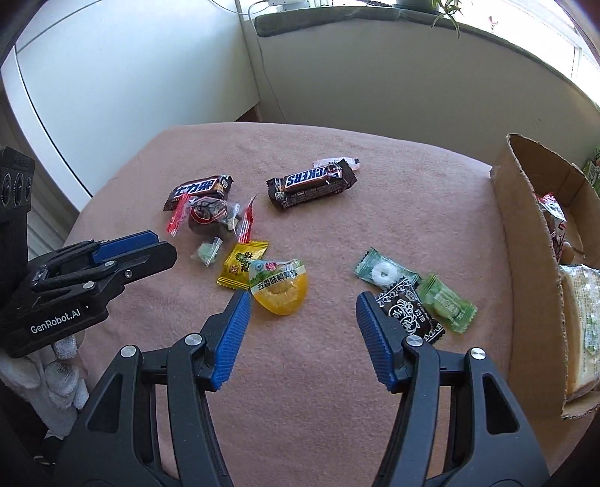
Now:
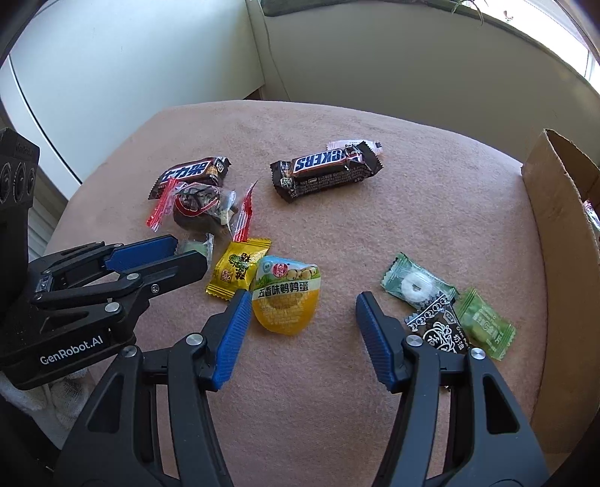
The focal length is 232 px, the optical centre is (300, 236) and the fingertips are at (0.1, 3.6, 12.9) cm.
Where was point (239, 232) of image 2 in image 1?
[242, 235]
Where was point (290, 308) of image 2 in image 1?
[289, 290]
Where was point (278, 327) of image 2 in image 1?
[277, 307]
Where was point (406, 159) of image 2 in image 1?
[381, 172]
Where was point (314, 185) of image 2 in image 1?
[302, 197]
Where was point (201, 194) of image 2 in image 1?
[211, 206]
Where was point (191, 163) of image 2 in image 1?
[200, 180]
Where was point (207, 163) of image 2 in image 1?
[213, 180]
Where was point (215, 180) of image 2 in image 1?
[221, 194]
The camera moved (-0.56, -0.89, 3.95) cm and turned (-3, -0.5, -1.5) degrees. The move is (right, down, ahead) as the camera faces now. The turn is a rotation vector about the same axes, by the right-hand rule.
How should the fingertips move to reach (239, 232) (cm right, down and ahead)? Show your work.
Match in image 1: (242, 235)
Lens distortion: small
Without the rotation = (242, 235) rotated by (3, 0.5, 1.5) degrees = (244, 221)
Disparity in y = 221 - 232 = -11 px
Pixels from centre = 221 - 236 = -15 px
Depth = (focal length * move down - pixels from centre * move ahead) / disparity = (232 * (-0.89) - (-15) * 3.95) / (-11) = (-206.48 - (-59.25)) / (-11) = -147.23 / (-11) = 13.4 cm
Right of the camera ~ -3.7 cm
Down from the camera ~ -0.3 cm
Offset = (right, down, depth) - fingertips = (-3.7, -0.3, 13.4) - (0.1, 3.6, 12.9) = (-3.8, -3.9, 0.5) cm
Between the fingers? no
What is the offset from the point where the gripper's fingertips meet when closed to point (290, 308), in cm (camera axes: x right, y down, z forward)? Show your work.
Match in image 1: (289, 290)
Lens distortion: small
Without the rotation = (289, 290) rotated by (3, 0.5, 1.5) degrees = (290, 277)
Disparity in y = 277 - 308 = -31 px
Pixels from centre = 277 - 236 = 41 px
Depth = (focal length * move down - pixels from centre * move ahead) / disparity = (232 * (-0.89) - 41 * 3.95) / (-31) = (-206.48 - 161.95) / (-31) = -368.43 / (-31) = 11.9 cm
Right of the camera = (x - centre x) * depth / focal length = (290 - 300) * 11.9 / 232 = -0.5 cm
Down from the camera = (y - centre y) * depth / focal length = (308 - 236) * 11.9 / 232 = 3.7 cm
Offset = (right, down, depth) - fingertips = (-0.5, 3.7, 11.9) - (0.1, 3.6, 12.9) = (-0.6, 0.1, -1.0) cm
Between the fingers? yes
